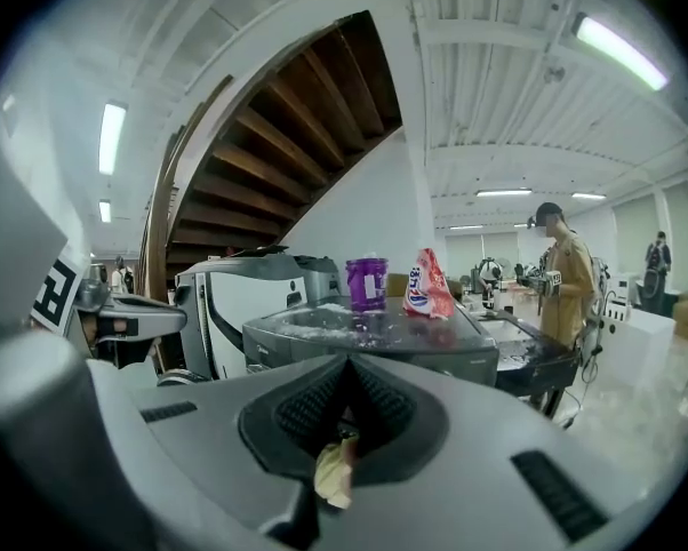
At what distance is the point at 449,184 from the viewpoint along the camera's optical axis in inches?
107.80

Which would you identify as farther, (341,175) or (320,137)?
(341,175)

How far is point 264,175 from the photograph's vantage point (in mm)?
1213

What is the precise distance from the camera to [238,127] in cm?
77.0

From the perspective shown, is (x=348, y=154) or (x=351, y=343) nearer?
(x=351, y=343)

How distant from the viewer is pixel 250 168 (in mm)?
1077

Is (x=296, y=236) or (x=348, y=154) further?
(x=296, y=236)

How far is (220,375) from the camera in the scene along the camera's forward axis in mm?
643

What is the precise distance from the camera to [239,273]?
0.641 meters

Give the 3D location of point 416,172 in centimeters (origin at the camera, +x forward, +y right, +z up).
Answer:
(157.6, 77.2, 110.4)

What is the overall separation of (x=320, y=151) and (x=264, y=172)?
54.3 cm

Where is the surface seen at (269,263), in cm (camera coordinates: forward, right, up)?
(74.1, -33.8, 5.3)

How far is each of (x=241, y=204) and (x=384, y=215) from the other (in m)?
1.327

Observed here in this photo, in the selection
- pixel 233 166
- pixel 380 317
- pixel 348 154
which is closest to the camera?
pixel 380 317

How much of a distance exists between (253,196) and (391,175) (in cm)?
135.1

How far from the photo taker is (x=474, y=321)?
31.9 cm

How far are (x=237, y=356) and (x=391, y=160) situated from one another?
201.1 cm

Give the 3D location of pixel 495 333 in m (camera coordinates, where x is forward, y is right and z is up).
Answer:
(0.823, 0.928, -0.364)

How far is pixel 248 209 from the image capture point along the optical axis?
147.0 centimetres

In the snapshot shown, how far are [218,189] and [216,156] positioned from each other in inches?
11.81

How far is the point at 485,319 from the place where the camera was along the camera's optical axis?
1.057 m

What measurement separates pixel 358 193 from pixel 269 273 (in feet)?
4.460

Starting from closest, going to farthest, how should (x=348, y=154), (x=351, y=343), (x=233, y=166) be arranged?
(x=351, y=343) → (x=233, y=166) → (x=348, y=154)
